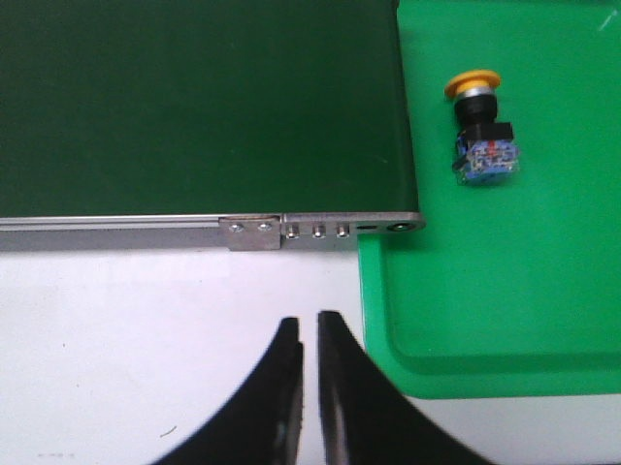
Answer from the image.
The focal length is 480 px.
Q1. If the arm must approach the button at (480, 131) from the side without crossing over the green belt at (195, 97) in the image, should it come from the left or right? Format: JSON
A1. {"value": "right"}

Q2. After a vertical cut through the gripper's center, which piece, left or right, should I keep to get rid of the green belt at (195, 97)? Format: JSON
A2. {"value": "right"}

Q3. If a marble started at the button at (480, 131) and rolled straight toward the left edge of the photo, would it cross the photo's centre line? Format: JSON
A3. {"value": "yes"}

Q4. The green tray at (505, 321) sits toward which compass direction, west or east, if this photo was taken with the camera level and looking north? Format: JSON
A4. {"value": "east"}

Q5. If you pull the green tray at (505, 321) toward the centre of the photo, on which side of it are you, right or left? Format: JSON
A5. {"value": "left"}

